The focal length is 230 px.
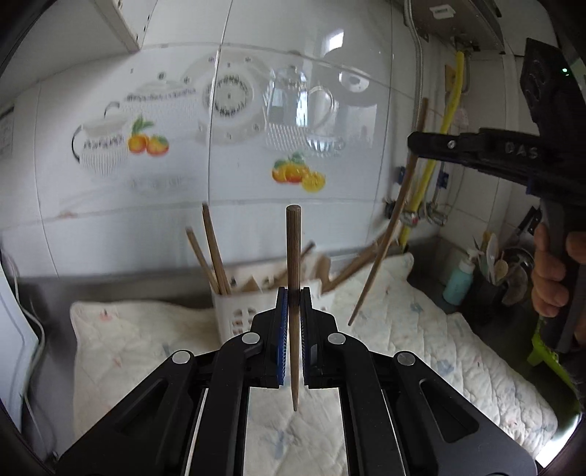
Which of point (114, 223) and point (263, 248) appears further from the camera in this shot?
point (263, 248)

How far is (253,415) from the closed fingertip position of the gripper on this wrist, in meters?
0.236

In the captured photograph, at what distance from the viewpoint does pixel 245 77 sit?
26.6cm

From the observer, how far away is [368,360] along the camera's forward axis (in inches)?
2.56

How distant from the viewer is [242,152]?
0.316 metres

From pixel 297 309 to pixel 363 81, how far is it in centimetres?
41.4

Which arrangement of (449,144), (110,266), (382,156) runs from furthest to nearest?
1. (382,156)
2. (110,266)
3. (449,144)

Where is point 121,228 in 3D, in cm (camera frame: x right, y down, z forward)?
(-27.3, -1.3, 27.8)

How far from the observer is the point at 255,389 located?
272 mm

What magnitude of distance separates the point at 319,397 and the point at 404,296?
35.5 centimetres

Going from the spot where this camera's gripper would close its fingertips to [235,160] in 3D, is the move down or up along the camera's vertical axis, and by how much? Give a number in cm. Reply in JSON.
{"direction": "up", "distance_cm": 14.9}

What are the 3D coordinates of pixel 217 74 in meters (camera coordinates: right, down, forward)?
(-0.112, -0.233, 0.248)

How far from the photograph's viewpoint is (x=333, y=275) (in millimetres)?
452

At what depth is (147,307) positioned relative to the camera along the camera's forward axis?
0.306 m

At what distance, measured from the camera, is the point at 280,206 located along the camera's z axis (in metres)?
0.379

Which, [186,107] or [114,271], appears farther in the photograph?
[114,271]

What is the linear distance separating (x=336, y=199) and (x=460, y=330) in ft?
1.349

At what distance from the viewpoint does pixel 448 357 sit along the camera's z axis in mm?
320

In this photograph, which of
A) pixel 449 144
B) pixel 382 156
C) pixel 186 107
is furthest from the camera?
pixel 382 156

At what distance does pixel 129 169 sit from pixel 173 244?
0.139 metres

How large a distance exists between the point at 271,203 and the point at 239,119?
0.146 m

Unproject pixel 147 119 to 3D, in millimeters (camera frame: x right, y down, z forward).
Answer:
(-207, -165, 235)

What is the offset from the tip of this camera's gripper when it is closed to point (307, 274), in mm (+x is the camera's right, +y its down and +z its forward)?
(21, 30, 256)

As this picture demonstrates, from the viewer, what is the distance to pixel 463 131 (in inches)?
18.77

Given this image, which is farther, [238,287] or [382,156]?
[382,156]

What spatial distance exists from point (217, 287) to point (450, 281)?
0.580 meters

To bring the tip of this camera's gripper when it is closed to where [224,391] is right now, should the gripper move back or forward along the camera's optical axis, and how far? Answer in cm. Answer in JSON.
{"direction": "back", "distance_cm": 7.8}
